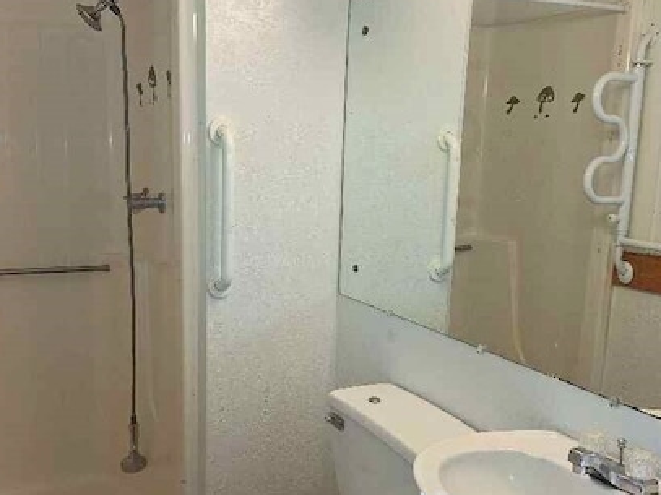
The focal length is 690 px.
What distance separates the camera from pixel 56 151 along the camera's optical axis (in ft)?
8.27

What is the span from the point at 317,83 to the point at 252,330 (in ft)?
2.37

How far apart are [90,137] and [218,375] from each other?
116cm

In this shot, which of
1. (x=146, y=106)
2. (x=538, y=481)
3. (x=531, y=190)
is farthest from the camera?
(x=146, y=106)

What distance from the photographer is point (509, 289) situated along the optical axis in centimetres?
154

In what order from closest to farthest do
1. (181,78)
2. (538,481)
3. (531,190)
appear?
1. (538,481)
2. (531,190)
3. (181,78)

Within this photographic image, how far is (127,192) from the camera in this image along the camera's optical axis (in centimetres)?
250

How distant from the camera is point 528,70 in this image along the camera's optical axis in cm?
153

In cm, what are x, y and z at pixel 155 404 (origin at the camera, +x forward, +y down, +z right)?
(244, 57, -64)

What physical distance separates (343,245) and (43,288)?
1234 mm

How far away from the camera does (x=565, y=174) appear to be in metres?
1.44

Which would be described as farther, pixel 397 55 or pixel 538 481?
pixel 397 55

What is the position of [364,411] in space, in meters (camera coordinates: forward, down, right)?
(1.60, 0.39, 0.08)

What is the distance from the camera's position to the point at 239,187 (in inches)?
74.0

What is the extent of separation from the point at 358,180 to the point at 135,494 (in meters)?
1.45

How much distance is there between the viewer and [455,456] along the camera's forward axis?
4.08ft

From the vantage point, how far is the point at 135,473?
2506mm

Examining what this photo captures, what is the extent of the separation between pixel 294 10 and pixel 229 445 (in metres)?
1.24

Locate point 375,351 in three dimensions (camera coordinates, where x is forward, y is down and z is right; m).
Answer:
(1.92, 0.29, 0.13)

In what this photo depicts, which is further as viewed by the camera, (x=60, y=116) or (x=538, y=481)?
(x=60, y=116)

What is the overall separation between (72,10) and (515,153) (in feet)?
5.81

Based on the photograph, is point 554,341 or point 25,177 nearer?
point 554,341

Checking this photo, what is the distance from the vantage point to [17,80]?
244 centimetres
